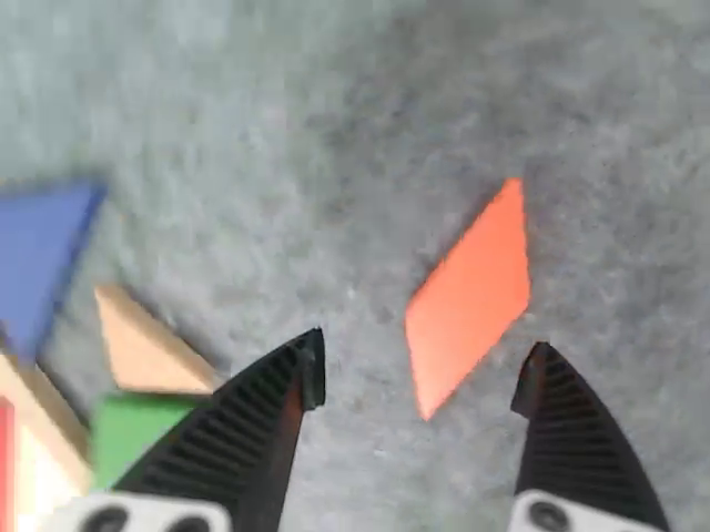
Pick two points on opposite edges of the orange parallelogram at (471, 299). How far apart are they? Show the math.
Actual size ≈ 2.8 cm
Edges: (433, 268), (507, 328)
Size in the image = √((507 − 433)² + (328 − 268)²) = 95 px
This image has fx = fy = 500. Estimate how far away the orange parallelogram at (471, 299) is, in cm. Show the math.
Distance from the camera = focal length × actual size ÷ size in the image = 500 × 2.8 ÷ 95 = 14.7 cm
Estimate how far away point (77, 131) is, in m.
0.152
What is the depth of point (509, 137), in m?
0.136
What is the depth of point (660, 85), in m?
0.127
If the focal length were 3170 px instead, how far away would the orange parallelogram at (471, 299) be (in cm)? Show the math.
Distance from the camera = focal length × actual size ÷ size in the image = 3170 × 2.8 ÷ 95 = 93.4 cm
